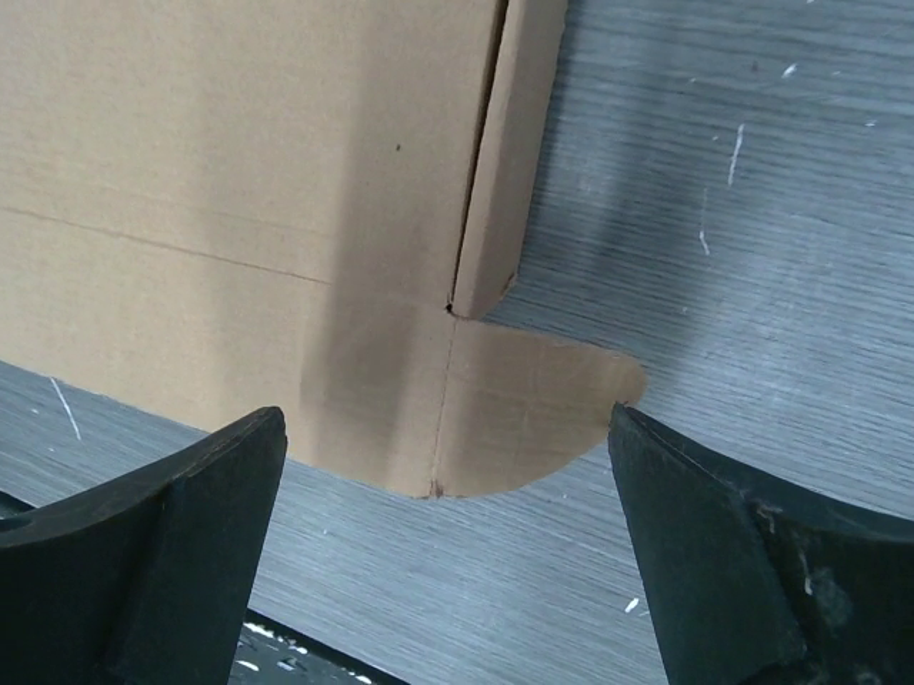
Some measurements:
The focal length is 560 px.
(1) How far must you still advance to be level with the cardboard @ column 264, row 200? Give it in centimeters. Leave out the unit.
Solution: 3.5
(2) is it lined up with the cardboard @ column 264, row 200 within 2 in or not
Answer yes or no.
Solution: No.
